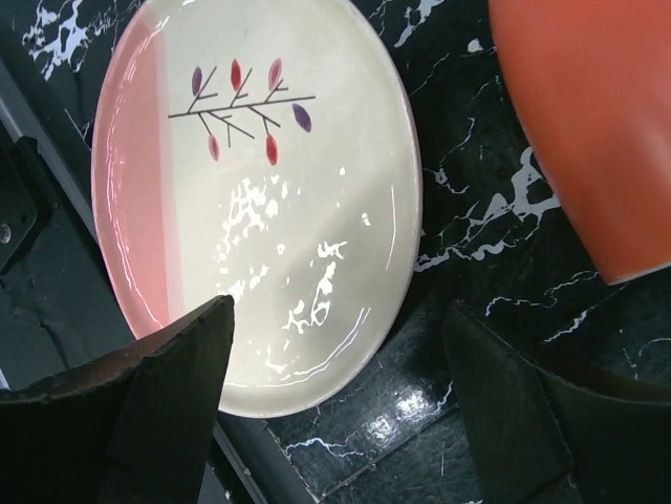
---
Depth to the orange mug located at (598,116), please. About 10 cm
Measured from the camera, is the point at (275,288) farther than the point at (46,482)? Yes
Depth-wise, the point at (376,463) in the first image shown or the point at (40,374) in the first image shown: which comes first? The point at (376,463) in the first image shown
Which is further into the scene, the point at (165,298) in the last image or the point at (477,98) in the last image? The point at (165,298) in the last image
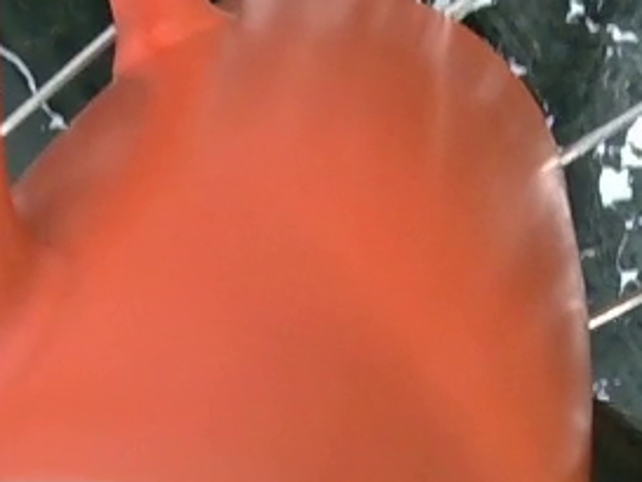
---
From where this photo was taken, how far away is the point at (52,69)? About 19 cm
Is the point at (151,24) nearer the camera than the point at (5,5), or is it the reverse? The point at (151,24)
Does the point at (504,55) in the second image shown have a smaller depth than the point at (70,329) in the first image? Yes
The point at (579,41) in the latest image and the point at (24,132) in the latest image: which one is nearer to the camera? The point at (579,41) in the latest image
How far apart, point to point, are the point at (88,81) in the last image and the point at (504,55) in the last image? About 8 cm
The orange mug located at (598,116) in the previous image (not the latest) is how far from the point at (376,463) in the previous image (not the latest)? About 16 cm
